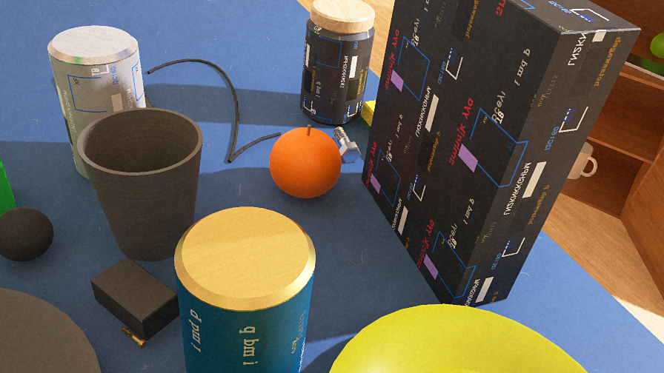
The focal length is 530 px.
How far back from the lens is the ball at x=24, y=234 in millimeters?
roughly 369 millimeters
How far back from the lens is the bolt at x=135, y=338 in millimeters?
roughly 348 millimeters
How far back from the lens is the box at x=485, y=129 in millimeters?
roughly 323 millimeters
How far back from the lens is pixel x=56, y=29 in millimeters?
roughly 690 millimeters
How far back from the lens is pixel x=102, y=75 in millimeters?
roughly 401 millimeters
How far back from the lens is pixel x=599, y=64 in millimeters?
roughly 282 millimeters
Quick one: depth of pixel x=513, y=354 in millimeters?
roughly 362 millimeters
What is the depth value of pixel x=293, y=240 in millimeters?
roughly 286 millimeters
